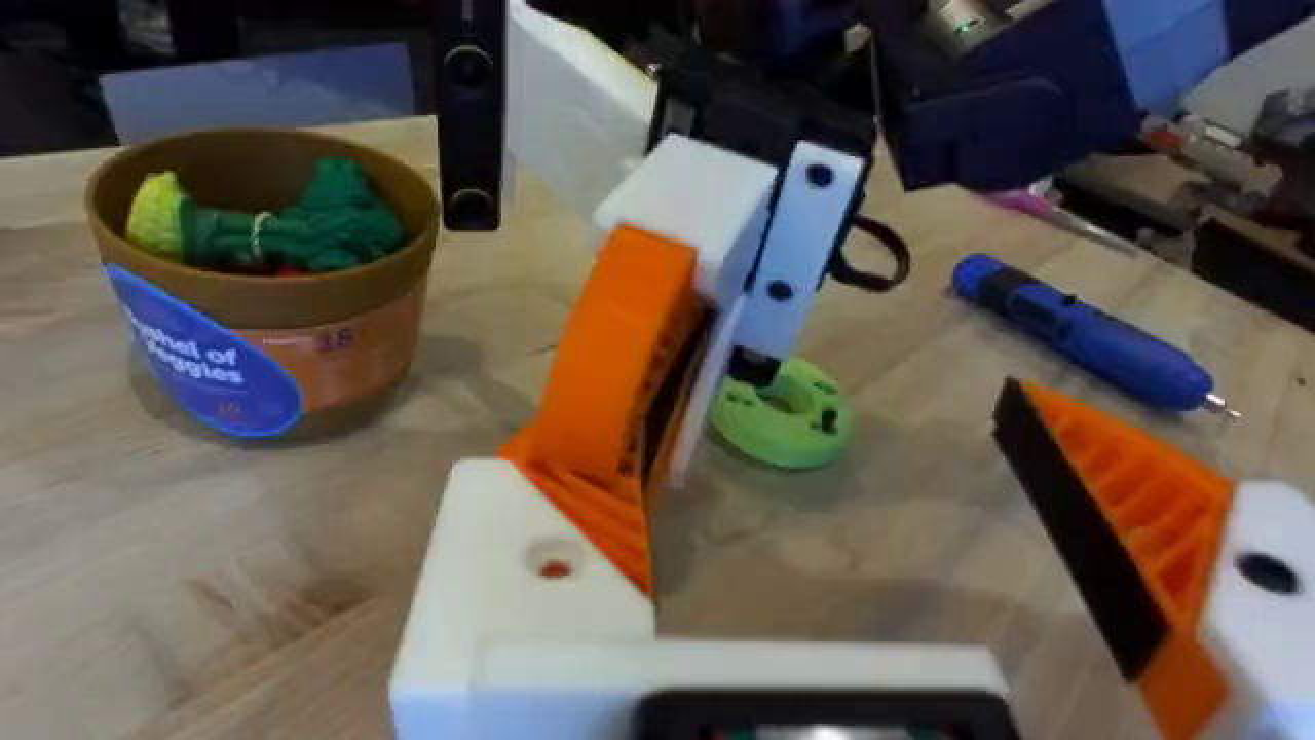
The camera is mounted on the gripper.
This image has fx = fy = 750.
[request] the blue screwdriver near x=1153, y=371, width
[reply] I'd estimate 42 mm.
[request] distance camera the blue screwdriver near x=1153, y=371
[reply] The blue screwdriver near x=1153, y=371 sits about 563 mm away.
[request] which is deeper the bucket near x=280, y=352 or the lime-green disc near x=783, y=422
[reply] The lime-green disc is the more distant one.
